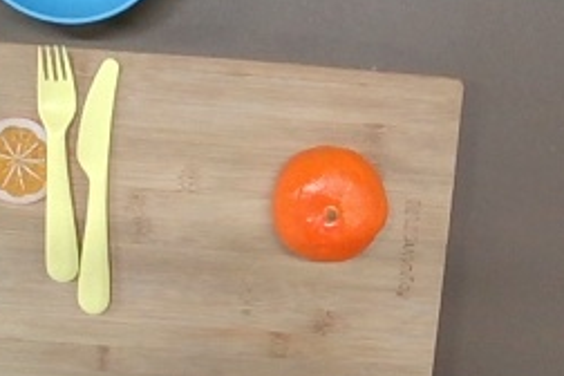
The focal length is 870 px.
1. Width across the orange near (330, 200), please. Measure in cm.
~7 centimeters
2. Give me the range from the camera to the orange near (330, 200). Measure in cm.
~53 centimeters
